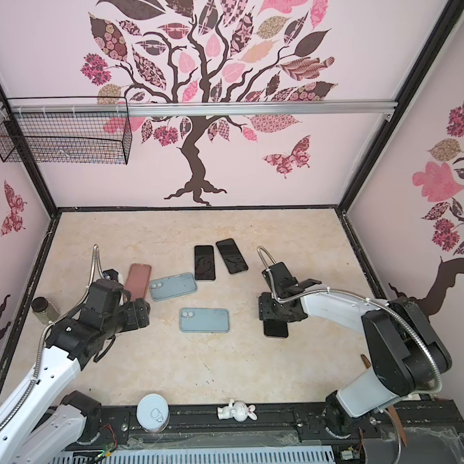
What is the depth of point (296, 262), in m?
1.061
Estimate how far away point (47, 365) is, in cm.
49.2
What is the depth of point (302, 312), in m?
0.674
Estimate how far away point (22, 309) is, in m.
1.010
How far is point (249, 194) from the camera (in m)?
1.249
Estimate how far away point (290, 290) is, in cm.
69.1
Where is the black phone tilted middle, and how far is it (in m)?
(230, 253), 1.083 m
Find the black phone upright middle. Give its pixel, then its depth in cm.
(203, 255), 109.2 cm
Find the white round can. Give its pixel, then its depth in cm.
(153, 414), 72.1 cm
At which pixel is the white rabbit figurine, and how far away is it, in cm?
(238, 410), 74.6 cm
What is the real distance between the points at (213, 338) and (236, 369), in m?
0.103
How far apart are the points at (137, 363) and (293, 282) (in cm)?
48.0
